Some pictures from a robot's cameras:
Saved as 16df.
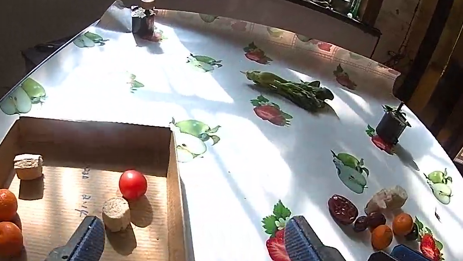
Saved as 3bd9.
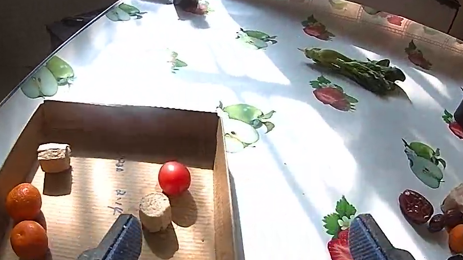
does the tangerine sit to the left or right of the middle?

Left.

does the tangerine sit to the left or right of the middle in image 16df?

Left.

